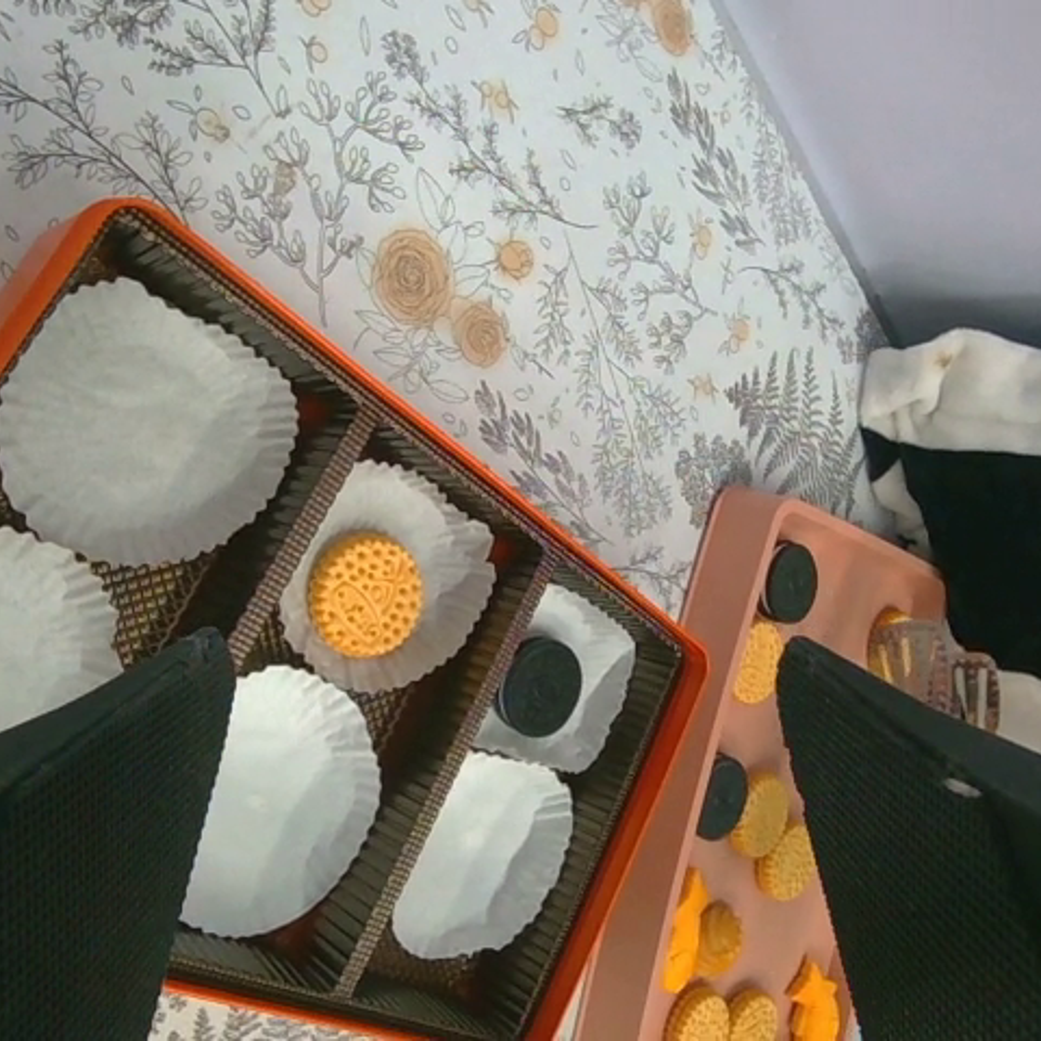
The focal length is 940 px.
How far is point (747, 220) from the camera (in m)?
0.522
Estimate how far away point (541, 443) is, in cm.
43.5
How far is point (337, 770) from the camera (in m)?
0.364
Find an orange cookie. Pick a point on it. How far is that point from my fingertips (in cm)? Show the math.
Where the fingertips would meet: at (507, 648), depth: about 14.9 cm
Orange cookie: at (365, 575), depth: about 36.1 cm
Forward = object depth - fingertip depth = 36.1 - 14.9 = 21.2 cm
Right of the fingertips: about -5.8 cm
Down from the fingertips: about -0.1 cm
Total distance = sqrt(forward^2 + right^2 + down^2) = sqrt(21.2^2 + (-5.8)^2 + (-0.1)^2) = 22.0 cm
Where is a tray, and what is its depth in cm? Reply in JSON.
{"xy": [322, 970], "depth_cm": 34.2}
